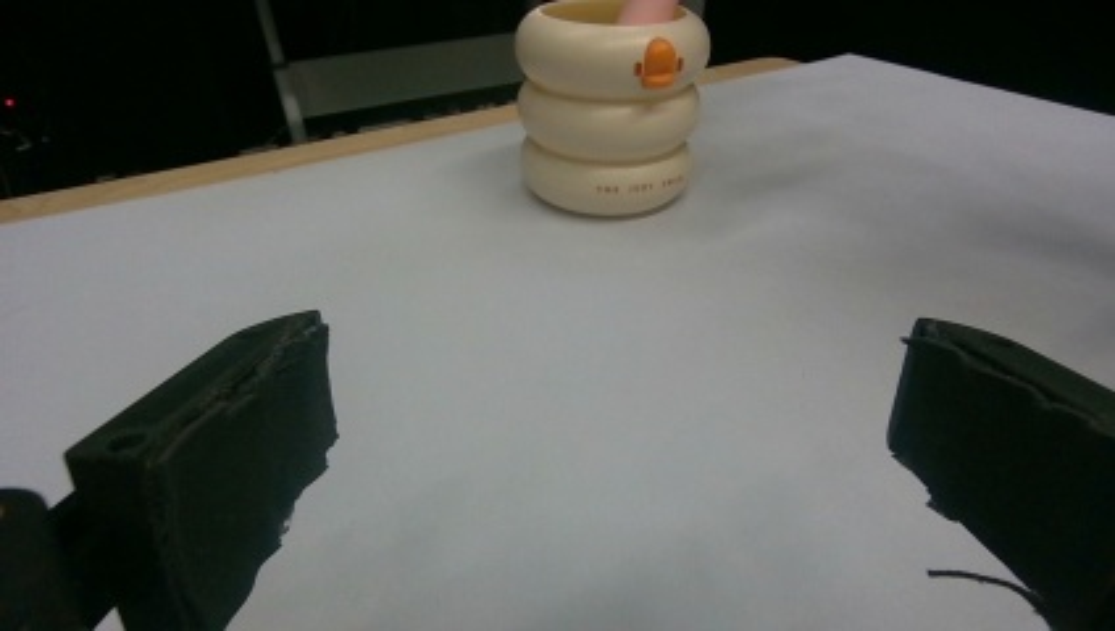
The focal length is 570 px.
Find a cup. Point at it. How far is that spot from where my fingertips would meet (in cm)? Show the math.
Where the fingertips would meet: pixel (609, 349), depth ≈ 11.2 cm
Cup: pixel (608, 98), depth ≈ 27.8 cm
Forward = object depth − fingertip depth = 27.8 − 11.2 = 16.6 cm
Right of the fingertips ≈ 1.6 cm
Down from the fingertips ≈ -11.3 cm
Total distance = √(forward² + right² + down²) = √(16.6² + 1.6² + (-11.3)²) = 20.1 cm
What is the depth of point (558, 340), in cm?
23.7
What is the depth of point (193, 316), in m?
0.249
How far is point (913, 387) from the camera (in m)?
0.080
